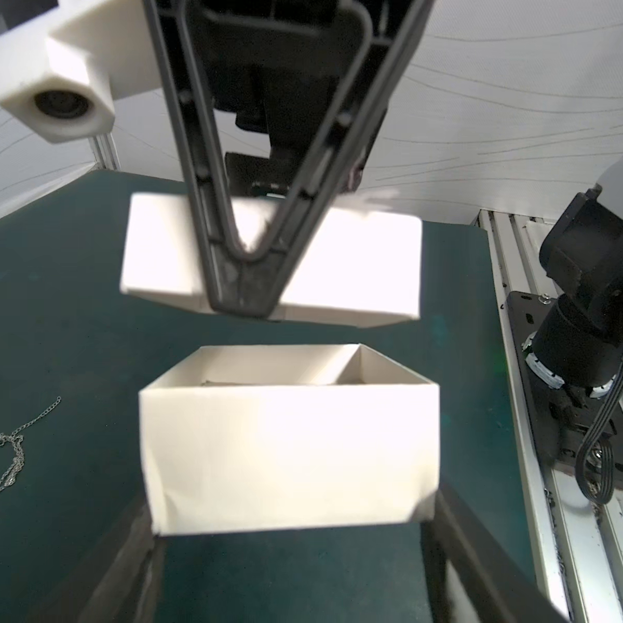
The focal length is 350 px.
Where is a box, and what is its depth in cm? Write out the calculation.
Location: (288, 435)
Edges: (141, 442), (438, 430)
Size in the image = √((438 - 141)² + (442 - 430)²) = 297 px
Physical size ≈ 6.3 cm
Distance from the camera = focal length × physical size / size in the image = 350 × 6.3 / 297 = 7.4 cm
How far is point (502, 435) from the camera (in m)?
0.283
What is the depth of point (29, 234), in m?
0.513
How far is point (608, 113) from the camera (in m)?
0.455
